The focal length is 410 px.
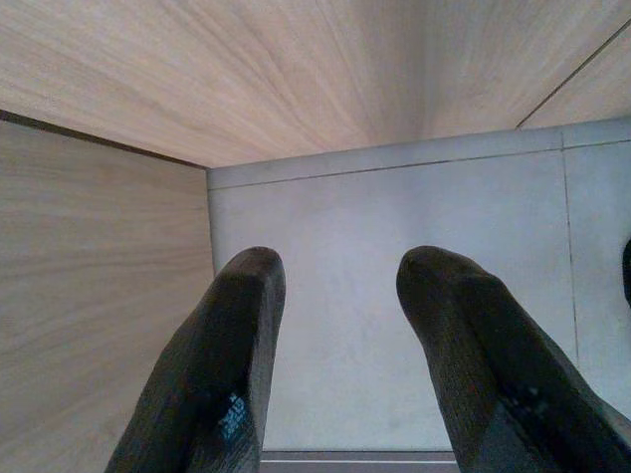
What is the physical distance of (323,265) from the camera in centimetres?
70.5

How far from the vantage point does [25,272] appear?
372mm

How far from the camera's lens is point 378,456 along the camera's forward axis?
2.329 ft

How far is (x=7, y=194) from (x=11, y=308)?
102mm

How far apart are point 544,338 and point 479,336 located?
11mm

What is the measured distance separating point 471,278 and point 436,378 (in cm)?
2.5

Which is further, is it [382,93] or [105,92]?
[382,93]

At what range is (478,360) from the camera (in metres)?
0.062

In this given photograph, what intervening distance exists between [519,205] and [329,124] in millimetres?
354

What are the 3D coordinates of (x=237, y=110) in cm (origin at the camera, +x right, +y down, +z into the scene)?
(-7.4, -12.0, 38.1)

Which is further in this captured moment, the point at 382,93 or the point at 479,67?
the point at 382,93

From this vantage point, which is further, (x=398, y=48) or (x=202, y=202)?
(x=202, y=202)

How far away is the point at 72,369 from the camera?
414 millimetres

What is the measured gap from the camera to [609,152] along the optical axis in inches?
23.66

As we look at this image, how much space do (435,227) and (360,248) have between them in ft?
0.422

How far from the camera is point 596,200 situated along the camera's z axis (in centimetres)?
60.9

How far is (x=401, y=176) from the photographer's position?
0.666 metres

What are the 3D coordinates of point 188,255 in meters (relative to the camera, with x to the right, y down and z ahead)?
(-0.204, 0.031, 0.646)

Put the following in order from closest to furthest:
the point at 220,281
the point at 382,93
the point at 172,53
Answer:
the point at 220,281 → the point at 172,53 → the point at 382,93

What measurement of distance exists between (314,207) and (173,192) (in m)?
0.234

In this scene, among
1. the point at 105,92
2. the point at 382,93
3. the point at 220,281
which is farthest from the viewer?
the point at 382,93

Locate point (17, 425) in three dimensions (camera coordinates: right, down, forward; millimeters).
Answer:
(-268, 170, 359)

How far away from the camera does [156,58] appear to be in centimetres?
25.7
